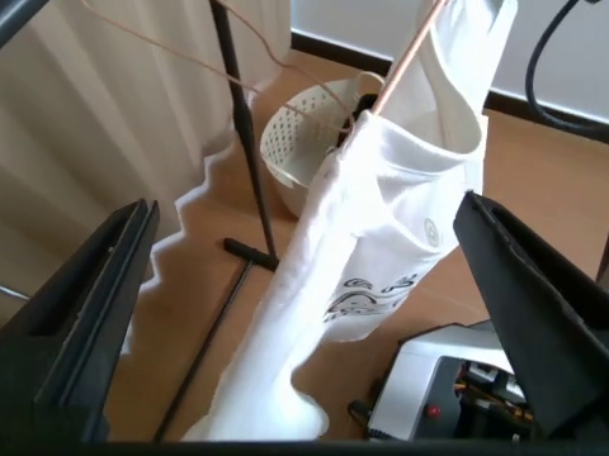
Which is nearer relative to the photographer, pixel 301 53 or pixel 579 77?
pixel 579 77

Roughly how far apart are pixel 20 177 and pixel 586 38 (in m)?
1.595

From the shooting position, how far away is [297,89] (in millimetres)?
1749

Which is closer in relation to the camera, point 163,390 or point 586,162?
point 163,390

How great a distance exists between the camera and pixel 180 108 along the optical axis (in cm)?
116.2

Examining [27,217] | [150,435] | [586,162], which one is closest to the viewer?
[27,217]

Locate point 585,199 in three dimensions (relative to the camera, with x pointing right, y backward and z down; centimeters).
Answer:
(98.3, -150.7, -10.0)

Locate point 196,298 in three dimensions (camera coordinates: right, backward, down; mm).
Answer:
(-367, -1368, 238)

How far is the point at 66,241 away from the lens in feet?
3.020

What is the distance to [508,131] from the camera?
1648 mm

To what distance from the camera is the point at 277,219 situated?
1.496 meters

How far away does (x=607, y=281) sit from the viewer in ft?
1.552

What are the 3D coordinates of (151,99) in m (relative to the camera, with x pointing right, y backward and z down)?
(-0.385, -1.012, -0.324)

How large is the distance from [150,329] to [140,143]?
0.629 metres

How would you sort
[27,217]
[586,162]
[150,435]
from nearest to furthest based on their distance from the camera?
[27,217] < [150,435] < [586,162]

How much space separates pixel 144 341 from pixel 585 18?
1687 mm

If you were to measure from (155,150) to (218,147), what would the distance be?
0.444 metres

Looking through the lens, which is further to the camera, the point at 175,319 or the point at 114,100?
the point at 175,319

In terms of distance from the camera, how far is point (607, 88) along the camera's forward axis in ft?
4.743

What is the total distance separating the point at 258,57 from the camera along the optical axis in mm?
1539

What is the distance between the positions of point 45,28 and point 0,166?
245mm

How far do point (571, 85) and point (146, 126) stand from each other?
141.3 cm

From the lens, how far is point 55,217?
84.9 cm
